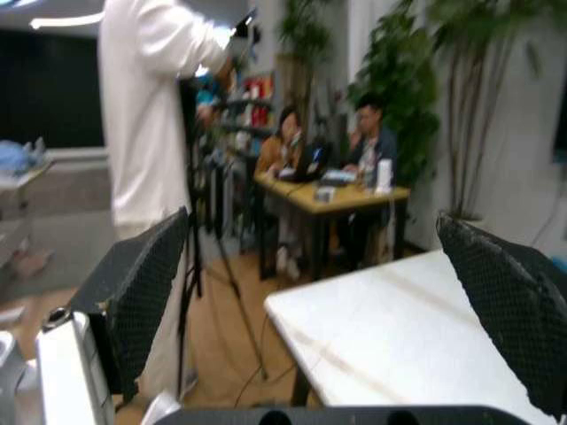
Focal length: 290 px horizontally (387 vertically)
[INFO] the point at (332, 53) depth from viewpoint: 146.7 in
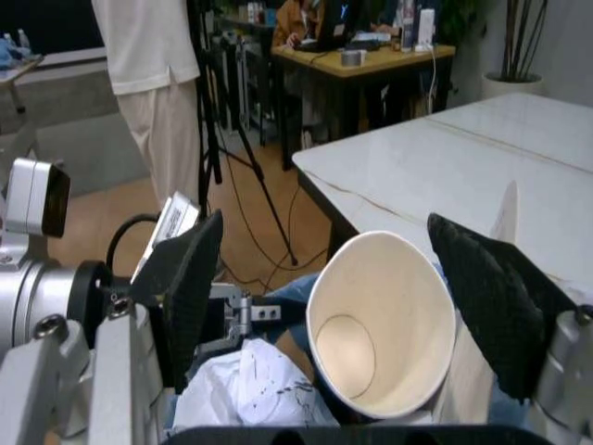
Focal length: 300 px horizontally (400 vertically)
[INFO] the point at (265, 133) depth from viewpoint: 114.8 in
